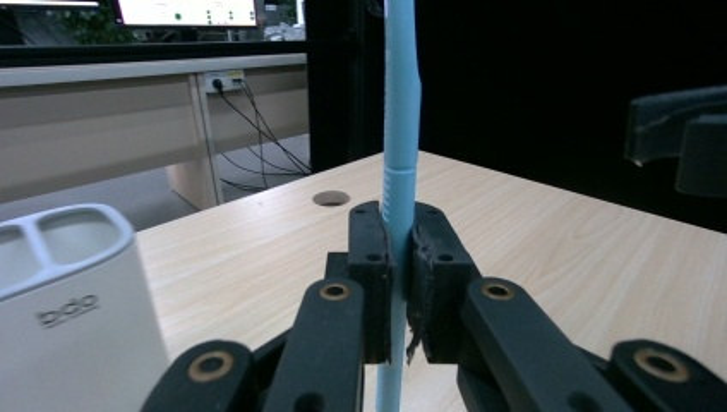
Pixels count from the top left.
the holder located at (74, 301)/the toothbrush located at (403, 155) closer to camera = toothbrush
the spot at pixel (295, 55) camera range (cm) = 170
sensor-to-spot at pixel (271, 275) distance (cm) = 34
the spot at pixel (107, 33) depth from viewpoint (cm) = 274
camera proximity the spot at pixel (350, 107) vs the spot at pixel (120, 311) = spot at pixel (120, 311)
